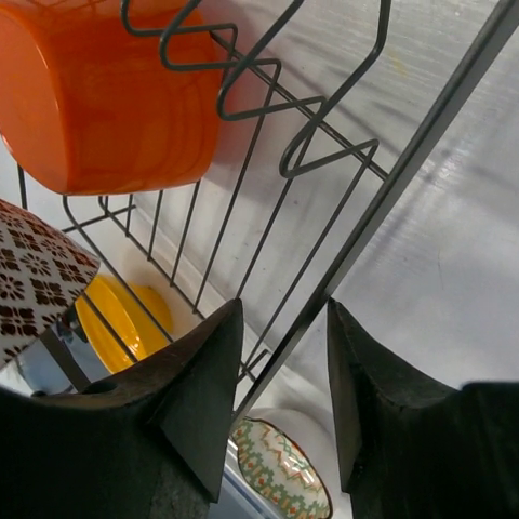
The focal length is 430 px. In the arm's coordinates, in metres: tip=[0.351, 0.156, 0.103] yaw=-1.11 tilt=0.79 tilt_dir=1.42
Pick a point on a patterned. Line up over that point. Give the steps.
Patterned: pixel (14, 273)
Where the gripper would land: (403, 233)
Error right in the image ≈ -0.048 m
Error up in the image ≈ 0.024 m (as if seen from straight overhead; perspective puts the point's pixel below the landing spot)
Image right, in the arm's axes = (cos(yaw), sin(yaw)) = (cos(-1.11), sin(-1.11)) = (0.445, -0.896)
Image up, in the arm's axes = (-sin(yaw), cos(yaw)) = (0.896, 0.445)
Move = error right · image right + error up · image up = -0.048 · (0.445, -0.896) + 0.024 · (0.896, 0.445) = (0.000, 0.054) m
New position = tip + move = (0.351, 0.156) + (0.000, 0.054) = (0.351, 0.210) m
Length of the move = √(0.000² + 0.054²) = 0.054 m
Already lined up (within 0.02 m)? 0.054 ≥ 0.02, so no
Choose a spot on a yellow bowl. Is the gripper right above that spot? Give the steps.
Yellow bowl: pixel (142, 329)
Where the gripper would land: (403, 233)
Error right in the image ≈ -0.204 m
Error up in the image ≈ -0.128 m
Image right, in the arm's axes = (cos(yaw), sin(yaw)) = (cos(-1.11), sin(-1.11)) = (0.445, -0.896)
Image up, in the arm's axes = (-sin(yaw), cos(yaw)) = (0.896, 0.445)
Move = error right · image right + error up · image up = -0.204 · (0.445, -0.896) + (-0.128) · (0.896, 0.445) = (-0.205, 0.126) m
New position = tip + move = (0.351, 0.156) + (-0.205, 0.126) = (0.146, 0.282) m
Length of the move = √((-0.205)² + 0.126²) = 0.241 m
Lined up (within 0.02 m)? 0.241 ≥ 0.02, so no
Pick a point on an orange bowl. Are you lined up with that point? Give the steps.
Orange bowl: pixel (96, 119)
Where the gripper would land: (403, 233)
Error right in the image ≈ -0.105 m
Error up in the image ≈ 0.056 m
Image right, in the arm's axes = (cos(yaw), sin(yaw)) = (cos(-1.11), sin(-1.11)) = (0.445, -0.896)
Image up, in the arm's axes = (-sin(yaw), cos(yaw)) = (0.896, 0.445)
Move = error right · image right + error up · image up = -0.105 · (0.445, -0.896) + 0.056 · (0.896, 0.445) = (0.003, 0.119) m
New position = tip + move = (0.351, 0.156) + (0.003, 0.119) = (0.354, 0.275) m
Length of the move = √(0.003² + 0.119²) = 0.119 m
Lined up (within 0.02 m)? 0.119 ≥ 0.02, so no
